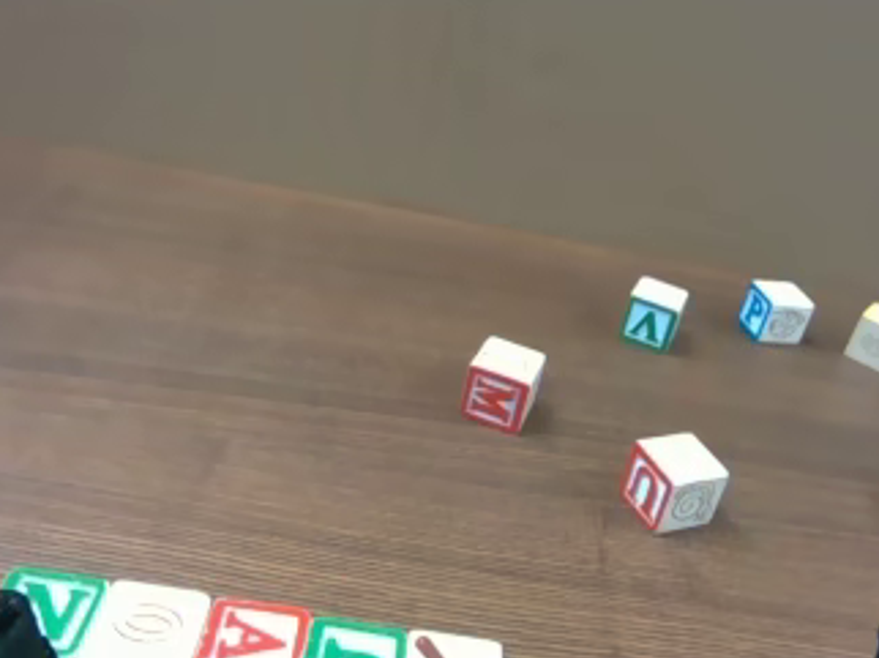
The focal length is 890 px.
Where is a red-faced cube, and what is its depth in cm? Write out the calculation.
Location: (506, 375)
Endpoints: (488, 425), (514, 345)
Apparent size = √((514 − 488)² + (425 − 345)²) = 84 px
Physical size ≈ 4.0 cm
Depth = focal length × physical size / apparent size = 890 × 4.0 / 84 = 42.4 cm
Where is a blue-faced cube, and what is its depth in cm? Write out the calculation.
Location: (779, 309)
Endpoints: (741, 312), (812, 312)
Apparent size = 812 − 741 = 71 px
Physical size ≈ 4.2 cm
Depth = focal length × physical size / apparent size = 890 × 4.2 / 71 = 52.6 cm
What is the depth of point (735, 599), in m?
0.35
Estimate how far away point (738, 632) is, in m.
0.34
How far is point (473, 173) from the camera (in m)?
0.60
